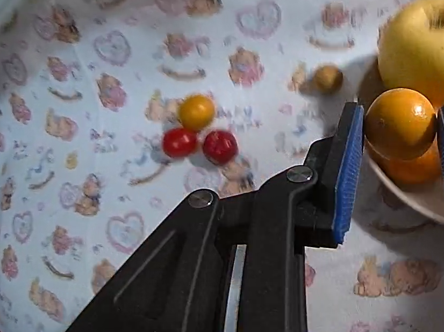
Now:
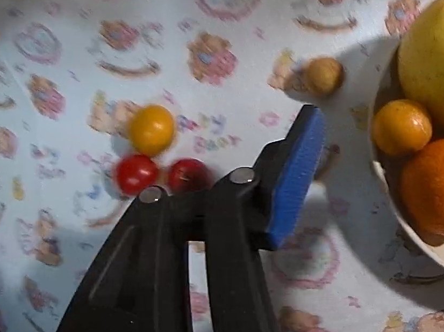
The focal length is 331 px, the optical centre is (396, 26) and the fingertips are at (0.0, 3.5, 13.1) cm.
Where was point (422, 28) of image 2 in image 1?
[387, 29]
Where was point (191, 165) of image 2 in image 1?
[224, 136]
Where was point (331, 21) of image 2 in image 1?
[334, 41]
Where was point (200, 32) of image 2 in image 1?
[238, 47]
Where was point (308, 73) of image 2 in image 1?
[316, 78]
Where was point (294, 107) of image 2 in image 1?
[305, 102]
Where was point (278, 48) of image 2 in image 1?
[294, 60]
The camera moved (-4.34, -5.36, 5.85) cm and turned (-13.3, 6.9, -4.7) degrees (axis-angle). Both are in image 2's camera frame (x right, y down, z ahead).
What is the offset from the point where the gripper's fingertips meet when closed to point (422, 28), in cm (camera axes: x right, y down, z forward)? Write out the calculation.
Same point in image 1: (387, 29)
Lens distortion: small
With the camera's turn undone = (387, 29) rotated by (13.3, -6.9, 4.7) degrees = (349, -52)
Disparity in y = -52 - 28 = -80 px
Pixels from centre = -52 - 26 = -78 px
Depth = (focal length * move down - pixels from centre * move ahead) / disparity = (331 * (-5.36) - (-78) * 5.85) / (-80) = (-1774.16 - (-456.3)) / (-80) = -1317.86 / (-80) = 16.5 cm
Right of the camera = (x - centre x) * depth / focal length = (422 - 396) * 16.5 / 331 = 1.3 cm
Down from the camera = (y - centre y) * depth / focal length = (28 - 26) * 16.5 / 331 = 0.1 cm
Offset = (right, down, depth) - fingertips = (1.3, 0.1, 16.5) - (0.0, 3.5, 13.1) = (1.3, -3.4, 3.4) cm
Is that point where the fingertips would close? no
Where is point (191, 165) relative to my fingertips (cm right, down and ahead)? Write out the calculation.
Same point in image 1: (224, 136)
Lens distortion: too large to triangulate
Estimated depth: about 13.1 cm
Right of the camera: about -10.3 cm
Down from the camera: about 7.0 cm
Offset = (right, down, depth) - fingertips = (-10.3, 7.0, 13.1) - (0.0, 3.5, 13.1) = (-10.3, 3.5, 0.0) cm
Is that point where the fingertips would close? no
